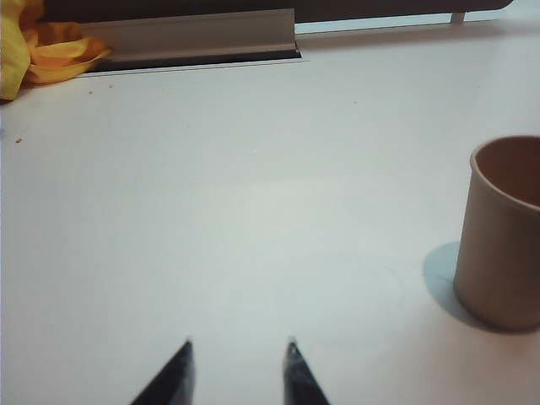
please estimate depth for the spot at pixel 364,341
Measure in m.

approx. 0.223 m

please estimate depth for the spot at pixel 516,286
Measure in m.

approx. 0.200 m

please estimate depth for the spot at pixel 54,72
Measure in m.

approx. 0.591 m

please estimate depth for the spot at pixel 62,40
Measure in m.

approx. 0.661 m

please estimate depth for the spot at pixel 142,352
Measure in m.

approx. 0.225 m

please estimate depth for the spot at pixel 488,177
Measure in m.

approx. 0.216 m

